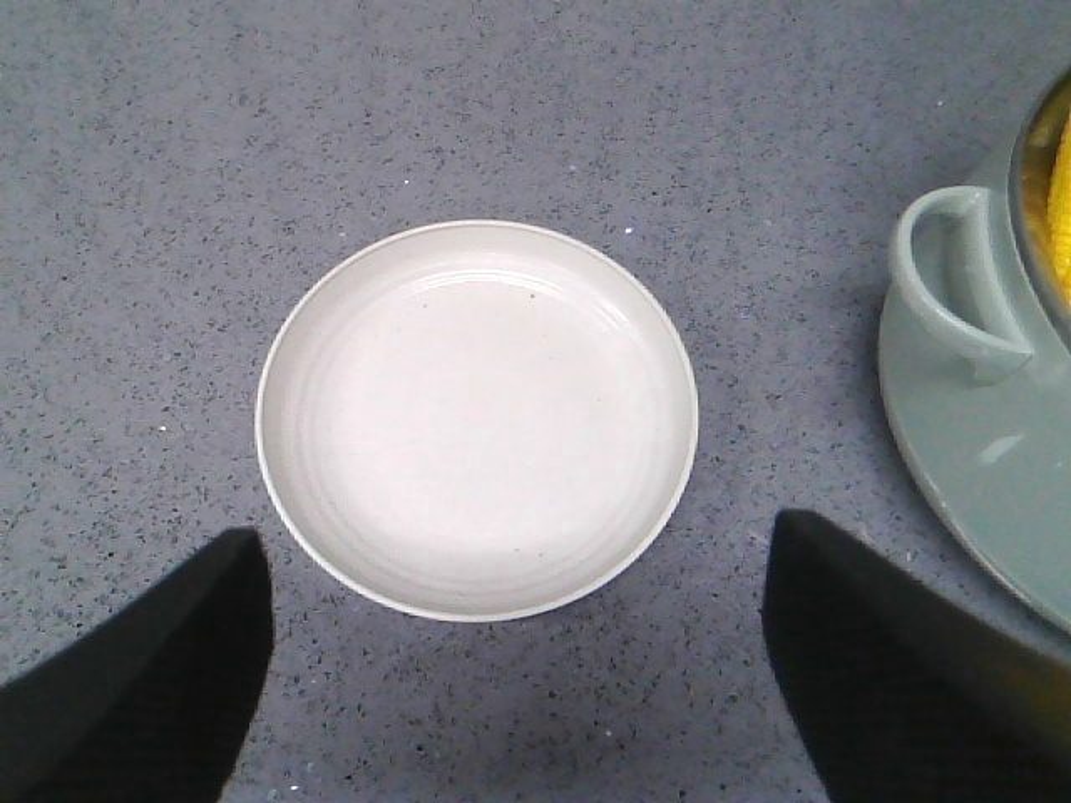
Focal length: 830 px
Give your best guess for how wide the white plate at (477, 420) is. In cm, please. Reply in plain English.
The real-world width of the white plate at (477, 420) is close to 19.0 centimetres.
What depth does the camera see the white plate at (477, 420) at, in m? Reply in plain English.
The camera is separated from the white plate at (477, 420) by 0.383 metres.
